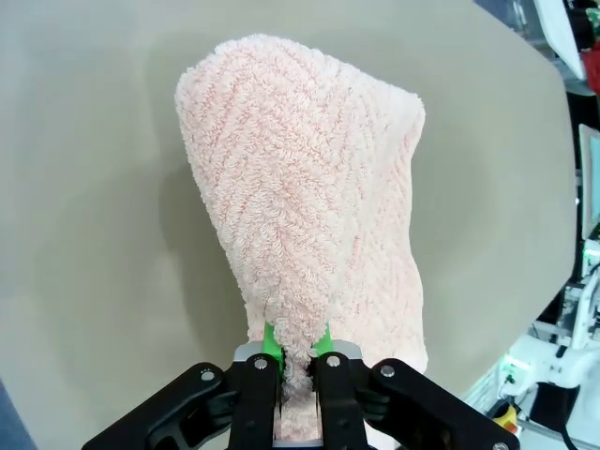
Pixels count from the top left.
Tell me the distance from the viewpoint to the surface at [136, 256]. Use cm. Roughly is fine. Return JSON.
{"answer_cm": 20}
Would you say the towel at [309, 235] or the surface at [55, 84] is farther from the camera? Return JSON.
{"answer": "surface at [55, 84]"}
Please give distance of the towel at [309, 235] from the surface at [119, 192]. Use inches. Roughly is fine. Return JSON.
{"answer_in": 5}
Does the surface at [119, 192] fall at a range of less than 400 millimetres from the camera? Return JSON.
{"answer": true}
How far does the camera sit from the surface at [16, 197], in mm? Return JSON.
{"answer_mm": 152}
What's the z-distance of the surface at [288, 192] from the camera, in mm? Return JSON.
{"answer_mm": 121}
